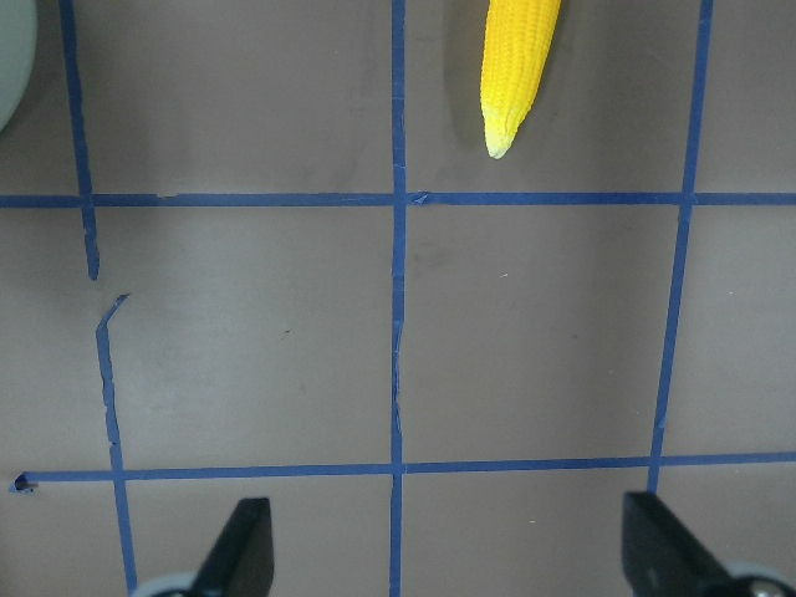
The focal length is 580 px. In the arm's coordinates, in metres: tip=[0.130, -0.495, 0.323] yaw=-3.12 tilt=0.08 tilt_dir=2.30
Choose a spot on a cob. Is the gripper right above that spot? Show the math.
Cob: pixel (520, 25)
Where the gripper would land: (395, 300)
Offset right in the image ≈ 0.088 m
Offset up in the image ≈ 0.202 m
Image right, in the arm's axes = (cos(yaw), sin(yaw)) = (cos(-3.12), sin(-3.12)) = (-1.000, -0.022)
Image up, in the arm's axes = (-sin(yaw), cos(yaw)) = (0.022, -1.000)
Move = offset right × image right + offset up × image up = 0.088 × (-1.000, -0.022) + 0.202 × (0.022, -1.000) = (-0.084, -0.204) m
Target = tip + move = (0.130, -0.495) + (-0.084, -0.204) = (0.046, -0.699) m
Length of the move = √((-0.084)² + (-0.204)²) = 0.221 m
Lined up (within 0.02 m)? 0.221 ≥ 0.02, so no
